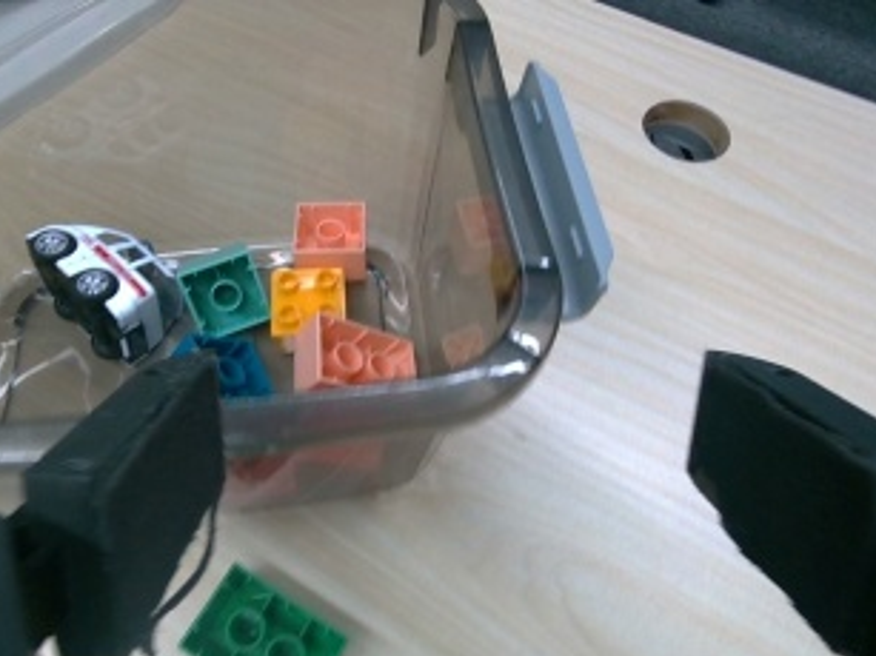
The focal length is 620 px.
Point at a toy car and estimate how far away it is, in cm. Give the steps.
Pixel: (109, 280)
Edges: (55, 226), (162, 341)
Apparent size = √((162 - 55)² + (341 - 226)²) = 157 px
Physical size ≈ 6.2 cm
Distance from the camera = focal length × physical size / apparent size = 620 × 6.2 / 157 = 24.5 cm
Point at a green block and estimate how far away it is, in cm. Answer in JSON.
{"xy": [258, 637], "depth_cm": 20.9}
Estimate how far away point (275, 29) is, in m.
0.385
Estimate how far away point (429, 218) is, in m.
0.249
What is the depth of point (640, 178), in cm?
33.4
